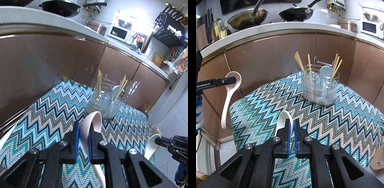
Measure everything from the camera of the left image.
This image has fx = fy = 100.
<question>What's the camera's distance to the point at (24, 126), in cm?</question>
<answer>Approximately 24.3 cm.</answer>
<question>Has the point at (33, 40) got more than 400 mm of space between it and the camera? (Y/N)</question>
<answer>N.</answer>
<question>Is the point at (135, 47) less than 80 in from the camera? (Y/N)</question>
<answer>Y.</answer>
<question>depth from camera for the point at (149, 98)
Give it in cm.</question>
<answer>Approximately 112.5 cm.</answer>
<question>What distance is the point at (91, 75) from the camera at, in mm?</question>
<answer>Approximately 1113 mm.</answer>
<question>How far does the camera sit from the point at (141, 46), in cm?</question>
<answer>Approximately 131.1 cm.</answer>
